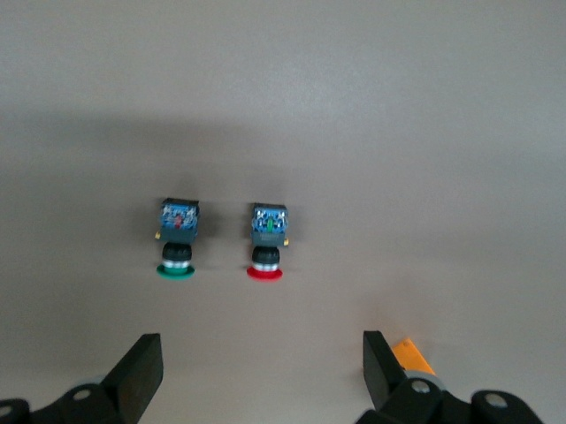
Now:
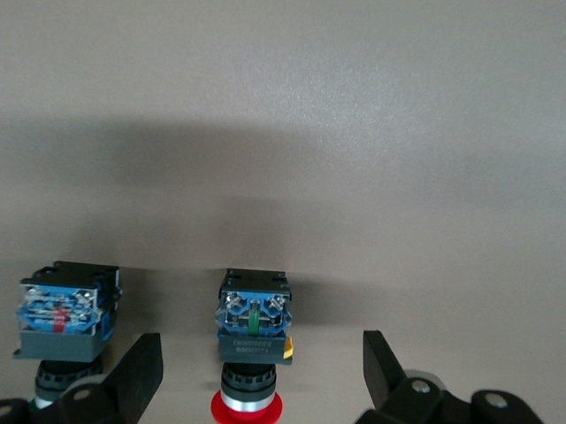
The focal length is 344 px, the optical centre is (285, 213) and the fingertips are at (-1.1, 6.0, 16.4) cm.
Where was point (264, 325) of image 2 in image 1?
[274, 227]
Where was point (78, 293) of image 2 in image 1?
[187, 209]
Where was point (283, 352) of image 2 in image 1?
[283, 242]
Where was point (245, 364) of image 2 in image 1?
[265, 247]
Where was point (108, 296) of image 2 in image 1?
[197, 213]
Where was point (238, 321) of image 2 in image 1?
[262, 225]
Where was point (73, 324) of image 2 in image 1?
[184, 225]
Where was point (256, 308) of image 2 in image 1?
[271, 218]
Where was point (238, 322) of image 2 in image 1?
[262, 225]
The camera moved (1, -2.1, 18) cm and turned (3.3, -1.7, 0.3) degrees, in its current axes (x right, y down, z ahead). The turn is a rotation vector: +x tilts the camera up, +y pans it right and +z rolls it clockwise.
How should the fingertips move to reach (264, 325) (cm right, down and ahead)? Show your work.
Match in image 1: (274, 227)
Lens distortion: small
With the camera's turn undone = (274, 227) rotated by (-3.3, 1.7, -0.3) degrees = (284, 247)
Parallax in y = 247 - 325 = -78 px
Pixels from centre = 247 - 213 = 34 px
Depth = (focal length * move down - pixels from centre * move ahead) / parallax = (344 * (-2.1) - 34 * 18) / (-78) = (-722.4 - 612) / (-78) = -1334.4 / (-78) = 17.1 cm
Right of the camera = (x - centre x) * depth / focal length = (264 - 285) * 17.1 / 344 = -1.0 cm
Down from the camera = (y - centre y) * depth / focal length = (325 - 213) * 17.1 / 344 = 5.6 cm
Offset = (right, down, depth) - fingertips = (-1.0, 5.6, 17.1) - (-1.1, 6.0, 16.4) = (0.1, -0.4, 0.7) cm
Is that point where the fingertips would close? maybe
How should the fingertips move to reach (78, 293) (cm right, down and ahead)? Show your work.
Match in image 1: (187, 209)
Lens distortion: small
With the camera's turn undone = (187, 209) rotated by (-3.3, 1.7, -0.3) degrees = (198, 229)
Parallax in x = 198 - 78 = 120 px
Pixels from centre = 198 - 285 = -87 px
Depth = (focal length * move right - pixels from centre * move ahead) / parallax = (344 * 1 - (-87) * 18) / 120 = (344 - (-1566)) / 120 = 1910 / 120 = 15.9 cm
Right of the camera: about -9.7 cm
Down from the camera: about 3.8 cm
Offset = (right, down, depth) - fingertips = (-9.7, 3.8, 15.9) - (-1.1, 6.0, 16.4) = (-8.6, -2.2, -0.5) cm
Is that point where the fingertips would close? no
